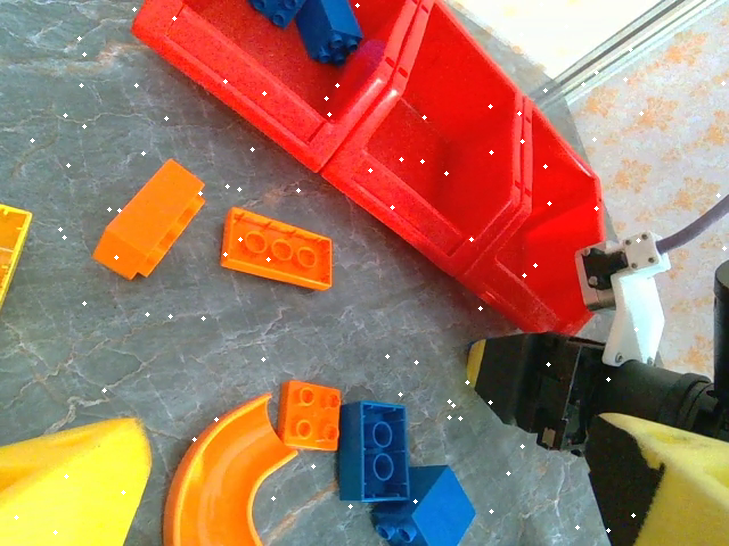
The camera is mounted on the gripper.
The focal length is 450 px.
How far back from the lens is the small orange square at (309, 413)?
9.0 in.

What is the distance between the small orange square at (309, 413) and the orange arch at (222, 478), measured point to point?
2.1 in.

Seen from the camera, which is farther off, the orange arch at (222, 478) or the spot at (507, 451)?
The spot at (507, 451).

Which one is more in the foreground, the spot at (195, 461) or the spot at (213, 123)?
The spot at (195, 461).

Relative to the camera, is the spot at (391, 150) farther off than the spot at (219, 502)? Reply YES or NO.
YES.

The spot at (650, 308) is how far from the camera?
10.5 in.

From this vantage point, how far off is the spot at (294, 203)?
11.2 in.

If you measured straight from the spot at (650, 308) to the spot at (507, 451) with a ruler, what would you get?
5.6 in.

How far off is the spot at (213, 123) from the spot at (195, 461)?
7.4 in.

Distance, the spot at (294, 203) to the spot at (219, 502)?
6.8 in.

